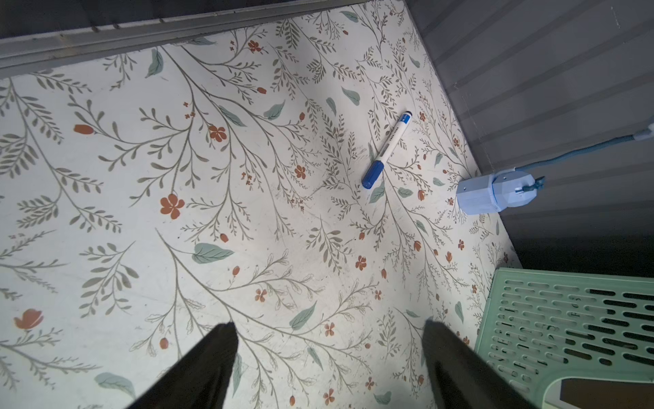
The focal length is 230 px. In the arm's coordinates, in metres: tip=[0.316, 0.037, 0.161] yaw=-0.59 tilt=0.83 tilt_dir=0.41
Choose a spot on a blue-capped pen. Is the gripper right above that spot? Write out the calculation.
Blue-capped pen: at (387, 150)
Where the gripper would land: (248, 290)
Error right in the picture ≈ 0.169 m
Error up in the picture ≈ 0.160 m
Picture right, in the arm's axes = (cos(yaw), sin(yaw)) = (cos(-0.59), sin(-0.59)) = (0.831, -0.556)
Picture up, in the arm's axes = (-sin(yaw), cos(yaw)) = (0.556, 0.831)
Move = error right × picture right + error up × picture up = 0.169 × (0.831, -0.556) + 0.160 × (0.556, 0.831) = (0.229, 0.039) m
Target = tip + move = (0.316, 0.037) + (0.229, 0.039) = (0.545, 0.076) m
Distance to move = √(0.229² + 0.039²) = 0.232 m
Lined up (within 0.02 m)? 0.232 ≥ 0.02, so no
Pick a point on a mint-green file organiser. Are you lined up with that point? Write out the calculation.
Mint-green file organiser: at (566, 319)
Where the gripper would land: (248, 290)
Error right in the picture ≈ 0.403 m
Error up in the picture ≈ -0.053 m
Picture right, in the arm's axes = (cos(yaw), sin(yaw)) = (cos(-0.59), sin(-0.59)) = (0.831, -0.556)
Picture up, in the arm's axes = (-sin(yaw), cos(yaw)) = (0.556, 0.831)
Move = error right × picture right + error up × picture up = 0.403 × (0.831, -0.556) + (-0.053) × (0.556, 0.831) = (0.305, -0.268) m
Target = tip + move = (0.316, 0.037) + (0.305, -0.268) = (0.621, -0.231) m
Distance to move = √(0.305² + (-0.268)²) = 0.406 m
Lined up (within 0.02 m)? 0.406 ≥ 0.02, so no
